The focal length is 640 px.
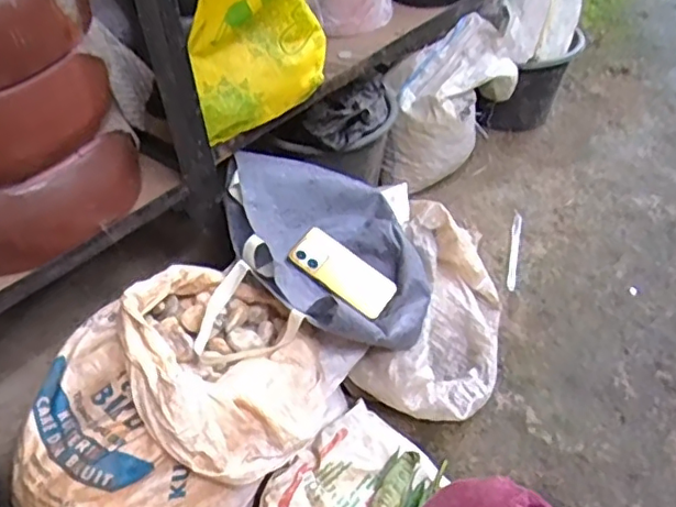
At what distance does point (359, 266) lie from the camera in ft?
3.246

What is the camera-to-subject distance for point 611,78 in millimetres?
1513

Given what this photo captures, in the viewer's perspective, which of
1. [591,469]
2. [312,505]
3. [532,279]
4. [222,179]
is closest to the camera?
[312,505]

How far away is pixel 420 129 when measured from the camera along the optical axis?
1267mm

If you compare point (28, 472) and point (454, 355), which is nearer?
point (28, 472)

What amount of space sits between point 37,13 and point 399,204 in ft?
1.994

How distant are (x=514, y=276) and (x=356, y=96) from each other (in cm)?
45.3

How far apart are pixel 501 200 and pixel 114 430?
0.889 meters

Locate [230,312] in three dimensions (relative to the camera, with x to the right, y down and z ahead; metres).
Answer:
(-0.156, 0.086, 0.932)

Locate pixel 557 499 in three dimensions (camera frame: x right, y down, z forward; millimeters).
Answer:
(298, 334, 853)

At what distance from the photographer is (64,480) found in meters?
0.731

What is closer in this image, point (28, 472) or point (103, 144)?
point (28, 472)

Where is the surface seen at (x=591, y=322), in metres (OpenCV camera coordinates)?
(0.432, 0.118, 1.077)

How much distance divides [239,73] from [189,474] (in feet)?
1.809

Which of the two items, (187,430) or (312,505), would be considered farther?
(312,505)

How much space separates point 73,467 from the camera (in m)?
0.737

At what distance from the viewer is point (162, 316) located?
912mm

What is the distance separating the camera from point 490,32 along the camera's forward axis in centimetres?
123.7

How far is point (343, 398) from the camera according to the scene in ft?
3.209

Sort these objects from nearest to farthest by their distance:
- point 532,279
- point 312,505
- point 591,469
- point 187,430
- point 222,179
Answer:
point 187,430, point 312,505, point 591,469, point 222,179, point 532,279

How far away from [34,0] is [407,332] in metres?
0.612

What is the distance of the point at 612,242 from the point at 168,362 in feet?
2.819

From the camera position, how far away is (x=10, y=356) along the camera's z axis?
1115 millimetres
